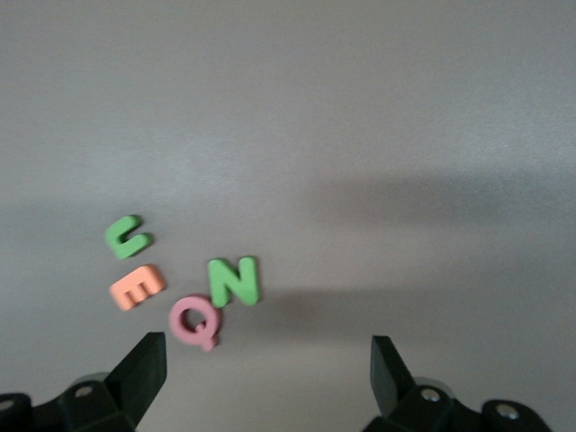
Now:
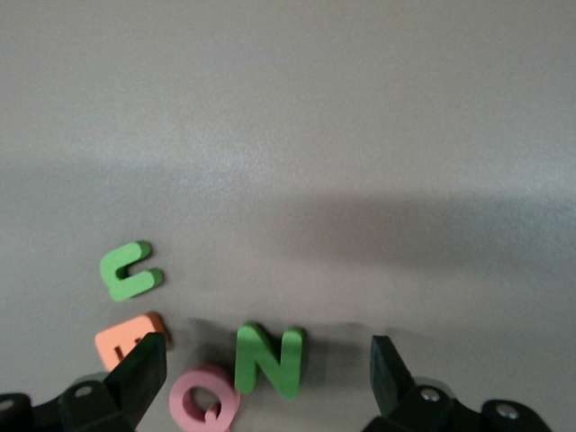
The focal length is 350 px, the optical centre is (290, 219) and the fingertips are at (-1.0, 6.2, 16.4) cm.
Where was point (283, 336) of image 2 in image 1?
[240, 261]
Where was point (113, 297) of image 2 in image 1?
[118, 257]
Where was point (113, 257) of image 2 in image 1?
[113, 229]
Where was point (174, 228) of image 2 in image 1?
[154, 202]
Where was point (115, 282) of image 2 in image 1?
[117, 246]
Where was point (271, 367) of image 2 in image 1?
[235, 285]
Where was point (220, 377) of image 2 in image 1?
[203, 300]
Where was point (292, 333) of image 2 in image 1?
[246, 258]
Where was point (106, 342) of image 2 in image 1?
[118, 290]
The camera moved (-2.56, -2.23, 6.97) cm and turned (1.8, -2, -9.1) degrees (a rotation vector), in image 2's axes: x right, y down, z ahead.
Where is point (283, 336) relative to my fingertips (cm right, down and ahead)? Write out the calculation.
Match in image 1: (240, 261)
Lens distortion: small
With the camera's turn undone = (240, 261) rotated by (-1.8, 2, 9.1) degrees = (245, 264)
Parallax in y = 264 - 336 = -72 px
Pixels from centre = 264 - 219 = 45 px
Depth = (focal length · move down - pixels from centre · move ahead) / parallax = (350 · (-2.23) - 45 · 6.97) / (-72) = (-780.5 - 313.65) / (-72) = -1094.15 / (-72) = 15.2 cm
Right of the camera = (x - centre x) · depth / focal length = (283 - 290) · 15.2 / 350 = -0.3 cm
Down from the camera = (y - centre y) · depth / focal length = (336 - 219) · 15.2 / 350 = 5.1 cm
From the fingertips = (right, down, depth) - fingertips = (-0.3, 5.1, 15.2) - (-1.0, 6.2, 16.4) = (0.7, -1.1, -1.2) cm
Would closing now pinch that exact spot? maybe
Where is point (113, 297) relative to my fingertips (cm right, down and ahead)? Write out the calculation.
Match in image 1: (118, 257)
Lens distortion: small
With the camera's turn undone = (118, 257) rotated by (-1.8, 2, 9.1) degrees = (128, 241)
Parallax in y = 241 - 297 = -56 px
Pixels from centre = 241 - 219 = 22 px
Depth = (focal length · move down - pixels from centre · move ahead) / parallax = (350 · (-2.23) - 22 · 6.97) / (-56) = (-780.5 - 153.34) / (-56) = -933.84 / (-56) = 16.7 cm
Right of the camera = (x - centre x) · depth / focal length = (113 - 290) · 16.7 / 350 = -8.4 cm
Down from the camera = (y - centre y) · depth / focal length = (297 - 219) · 16.7 / 350 = 3.7 cm
From the fingertips = (right, down, depth) - fingertips = (-8.4, 3.7, 16.7) - (-1.0, 6.2, 16.4) = (-7.4, -2.5, 0.3) cm
Would closing now pinch that exact spot? no
